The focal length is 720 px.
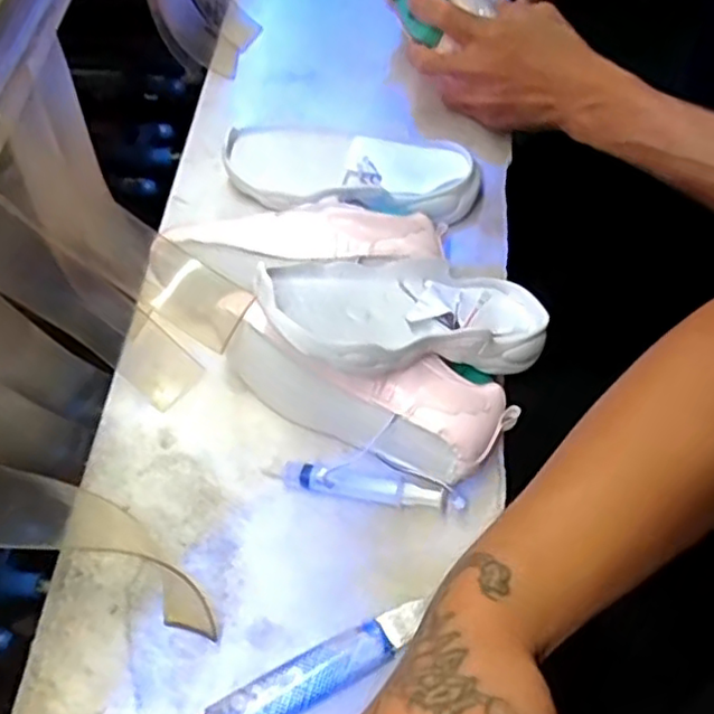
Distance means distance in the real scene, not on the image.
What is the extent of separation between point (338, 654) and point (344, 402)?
0.155 metres

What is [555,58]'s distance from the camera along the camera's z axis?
565 mm

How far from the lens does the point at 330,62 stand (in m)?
0.708

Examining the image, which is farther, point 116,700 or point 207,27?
point 207,27

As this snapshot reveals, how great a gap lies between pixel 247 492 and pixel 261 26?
1.620 feet

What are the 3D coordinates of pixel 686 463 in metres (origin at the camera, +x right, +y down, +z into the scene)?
(0.148, 0.048, 0.325)

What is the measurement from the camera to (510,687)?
0.271 meters

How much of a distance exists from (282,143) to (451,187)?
0.161 meters

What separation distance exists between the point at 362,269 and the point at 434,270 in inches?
2.19

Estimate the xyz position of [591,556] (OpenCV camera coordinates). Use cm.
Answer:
(10.3, 8.7, 31.7)

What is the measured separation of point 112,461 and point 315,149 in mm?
312

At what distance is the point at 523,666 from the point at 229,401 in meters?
0.312

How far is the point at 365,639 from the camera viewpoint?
0.442 metres

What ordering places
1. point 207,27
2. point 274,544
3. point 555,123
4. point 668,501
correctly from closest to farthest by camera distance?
point 668,501 < point 274,544 < point 555,123 < point 207,27

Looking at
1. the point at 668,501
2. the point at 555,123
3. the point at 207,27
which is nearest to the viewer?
the point at 668,501

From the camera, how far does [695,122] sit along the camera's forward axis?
523mm

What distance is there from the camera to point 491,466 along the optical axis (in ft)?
1.622

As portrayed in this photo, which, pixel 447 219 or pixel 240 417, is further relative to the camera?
pixel 447 219

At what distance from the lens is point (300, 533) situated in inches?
19.17

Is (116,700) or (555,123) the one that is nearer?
(116,700)

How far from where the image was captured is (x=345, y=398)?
474 mm

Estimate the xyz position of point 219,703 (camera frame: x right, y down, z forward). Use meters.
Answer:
(-0.082, 0.206, 0.431)

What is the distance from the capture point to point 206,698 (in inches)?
17.37
